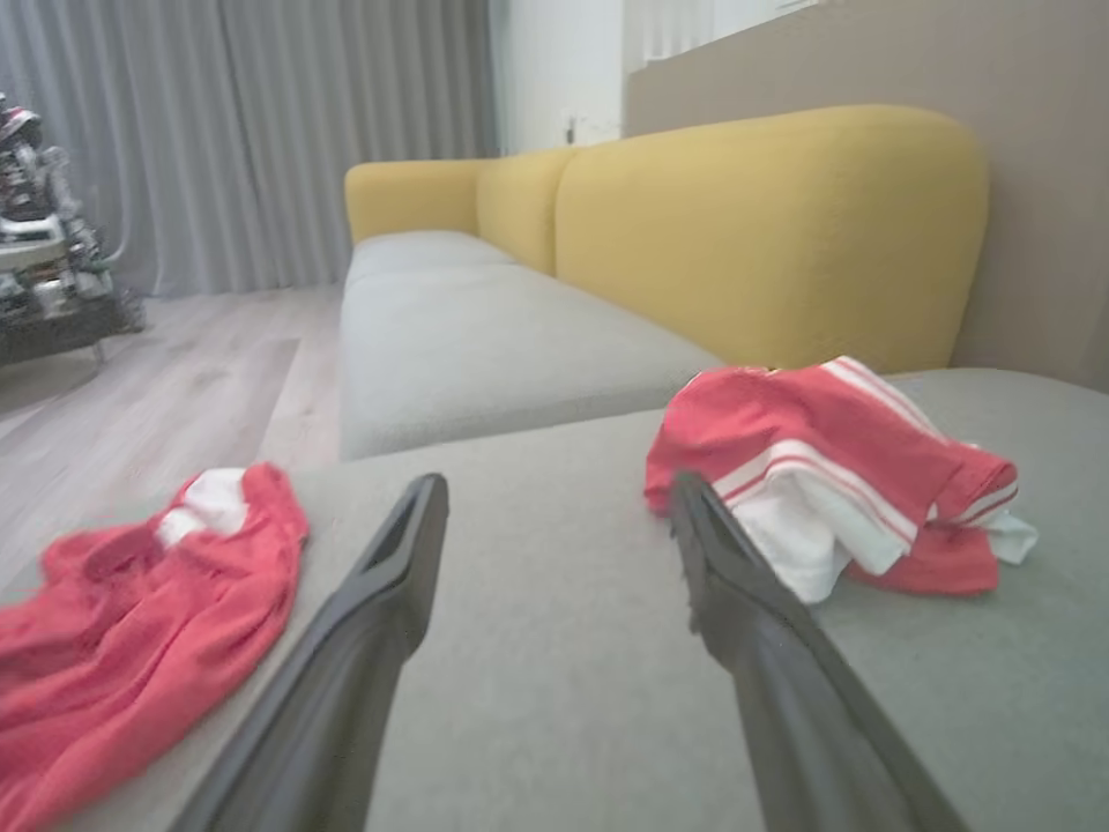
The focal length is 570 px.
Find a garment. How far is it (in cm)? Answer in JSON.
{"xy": [863, 498], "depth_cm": 29.6}
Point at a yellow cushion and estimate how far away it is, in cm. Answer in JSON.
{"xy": [520, 177], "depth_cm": 190.7}
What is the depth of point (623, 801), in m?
0.223
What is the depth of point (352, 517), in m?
0.412
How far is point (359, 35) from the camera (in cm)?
303.1
